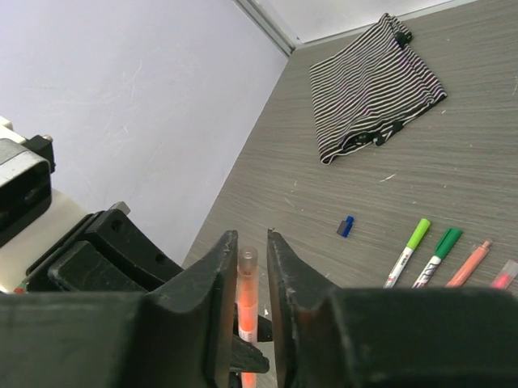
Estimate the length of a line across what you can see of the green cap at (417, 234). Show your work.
Real span ~ 4.1 cm
Opposite edges: (411, 247), (427, 219)
Span in the image = sqrt((427 - 411)**2 + (247 - 219)**2) = 32 px
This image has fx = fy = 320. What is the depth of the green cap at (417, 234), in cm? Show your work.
Distance from the camera = focal length * real span / span in the image = 320 * 4.1 / 32 = 41.0 cm
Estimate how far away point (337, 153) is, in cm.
55.7
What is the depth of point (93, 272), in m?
0.164
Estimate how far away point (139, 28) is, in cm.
68.1
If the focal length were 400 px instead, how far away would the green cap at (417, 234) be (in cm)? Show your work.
Distance from the camera = focal length * real span / span in the image = 400 * 4.1 / 32 = 51.2 cm
